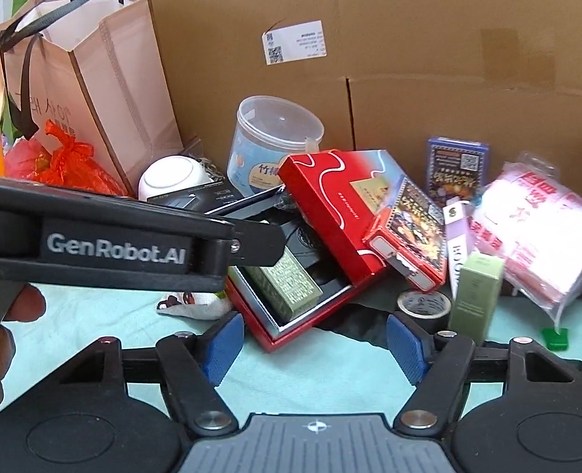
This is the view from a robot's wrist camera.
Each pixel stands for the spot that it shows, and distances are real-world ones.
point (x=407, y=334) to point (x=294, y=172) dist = 16.0 centimetres
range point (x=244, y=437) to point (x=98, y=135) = 39.8 centimetres
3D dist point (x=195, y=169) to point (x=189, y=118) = 12.0 centimetres
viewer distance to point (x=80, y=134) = 37.3 centimetres
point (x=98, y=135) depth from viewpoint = 35.1 centimetres
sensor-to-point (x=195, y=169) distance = 42.6 centimetres
